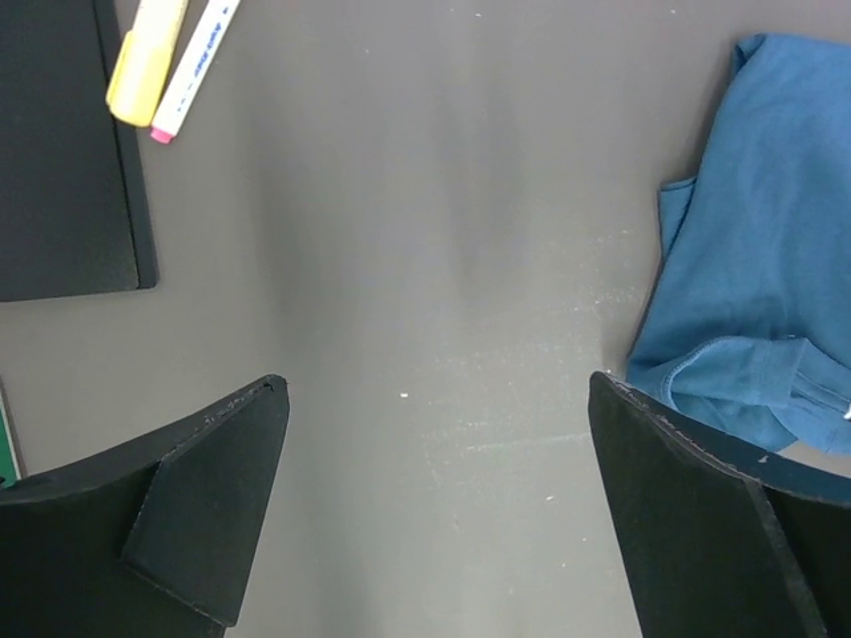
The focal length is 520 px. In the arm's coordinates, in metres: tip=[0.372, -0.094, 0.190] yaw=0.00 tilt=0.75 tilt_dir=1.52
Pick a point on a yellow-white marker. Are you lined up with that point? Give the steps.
Yellow-white marker: at (137, 83)
Going straight down, the gripper lands at: (424, 318)
Error right in the image ≈ -0.153 m
Error up in the image ≈ 0.129 m
Image right, in the arm's axes = (cos(yaw), sin(yaw)) = (cos(0.00), sin(0.00)) = (1.000, 0.000)
Image up, in the arm's axes = (-sin(yaw), cos(yaw)) = (0.000, 1.000)
Move = error right · image right + error up · image up = -0.153 · (1.000, 0.000) + 0.129 · (0.000, 1.000) = (-0.153, 0.129) m
Target = tip + move = (0.372, -0.094) + (-0.153, 0.129) = (0.219, 0.035) m
Distance to move = √((-0.153)² + 0.129²) = 0.200 m
Lined up (within 0.02 m)? 0.200 ≥ 0.02, so no
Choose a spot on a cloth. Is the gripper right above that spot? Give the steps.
Cloth: at (742, 346)
Going straight down, the gripper lands at: (424, 318)
Error right in the image ≈ 0.178 m
Error up in the image ≈ -0.013 m
Image right, in the arm's axes = (cos(yaw), sin(yaw)) = (cos(0.00), sin(0.00)) = (1.000, 0.000)
Image up, in the arm's axes = (-sin(yaw), cos(yaw)) = (0.000, 1.000)
Move = error right · image right + error up · image up = 0.178 · (1.000, 0.000) + (-0.013) · (0.000, 1.000) = (0.178, -0.013) m
Target = tip + move = (0.372, -0.094) + (0.178, -0.013) = (0.550, -0.107) m
Distance to move = √(0.178² + (-0.013)²) = 0.178 m
Lined up (within 0.02 m)? 0.178 ≥ 0.02, so no
